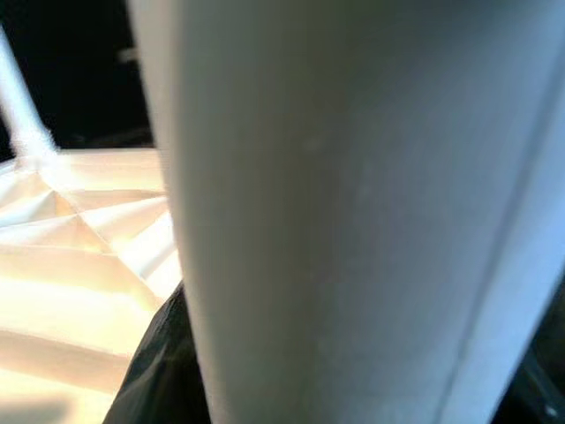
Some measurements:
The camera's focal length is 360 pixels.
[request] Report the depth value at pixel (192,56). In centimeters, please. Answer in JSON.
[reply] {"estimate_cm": 4.1}
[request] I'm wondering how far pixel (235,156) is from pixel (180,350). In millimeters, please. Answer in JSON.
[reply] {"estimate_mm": 37}
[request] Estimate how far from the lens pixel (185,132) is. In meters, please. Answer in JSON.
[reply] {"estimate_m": 0.046}
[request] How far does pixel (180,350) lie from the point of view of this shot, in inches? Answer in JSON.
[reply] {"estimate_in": 2.5}
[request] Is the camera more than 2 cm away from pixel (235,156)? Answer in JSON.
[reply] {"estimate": true}
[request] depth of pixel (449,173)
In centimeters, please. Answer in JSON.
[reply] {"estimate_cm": 4.6}
